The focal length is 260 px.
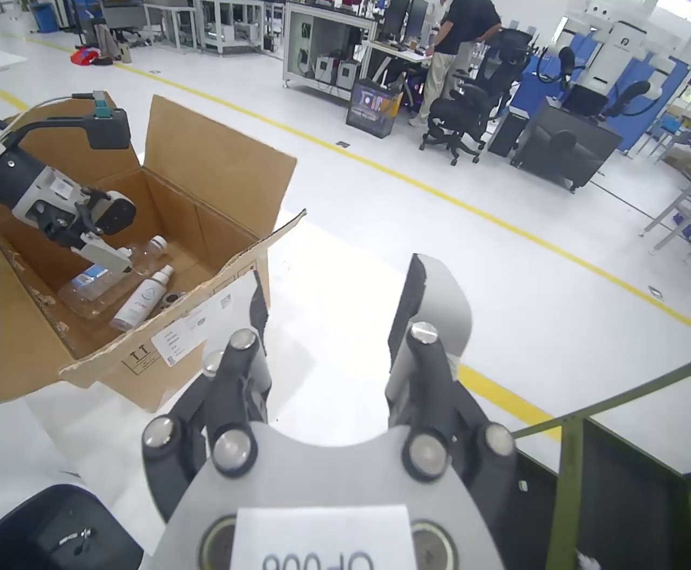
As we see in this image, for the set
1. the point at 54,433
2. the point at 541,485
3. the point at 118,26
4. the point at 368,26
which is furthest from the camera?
the point at 118,26

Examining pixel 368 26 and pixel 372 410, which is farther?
pixel 368 26

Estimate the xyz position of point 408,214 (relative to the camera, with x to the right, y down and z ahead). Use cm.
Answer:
(53.4, -46.4, 187.1)

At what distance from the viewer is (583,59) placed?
2.387 metres

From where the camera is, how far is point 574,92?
236.4 centimetres

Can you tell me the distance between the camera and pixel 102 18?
11.447 feet

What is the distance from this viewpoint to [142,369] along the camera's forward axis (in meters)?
0.284

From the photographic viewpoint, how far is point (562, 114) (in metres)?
2.350

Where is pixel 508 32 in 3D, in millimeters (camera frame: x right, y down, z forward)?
(1611, -2266, 2133)

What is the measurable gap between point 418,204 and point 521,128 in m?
1.973

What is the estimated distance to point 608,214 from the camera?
8.299ft

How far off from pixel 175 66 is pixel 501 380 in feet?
16.078

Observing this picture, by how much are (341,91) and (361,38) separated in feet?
3.026

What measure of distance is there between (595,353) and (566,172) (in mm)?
2276

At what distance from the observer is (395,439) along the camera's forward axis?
0.197 ft

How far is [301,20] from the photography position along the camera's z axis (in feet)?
9.245

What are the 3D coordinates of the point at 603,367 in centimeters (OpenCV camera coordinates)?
(144.8, 48.0, 126.7)

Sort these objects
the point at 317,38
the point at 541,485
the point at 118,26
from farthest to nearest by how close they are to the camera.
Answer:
the point at 118,26, the point at 317,38, the point at 541,485

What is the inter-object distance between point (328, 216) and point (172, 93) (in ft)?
8.259

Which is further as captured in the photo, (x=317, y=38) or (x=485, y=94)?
(x=317, y=38)

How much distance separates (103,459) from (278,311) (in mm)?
309

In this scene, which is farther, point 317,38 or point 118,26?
point 118,26

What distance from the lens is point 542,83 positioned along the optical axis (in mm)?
2776
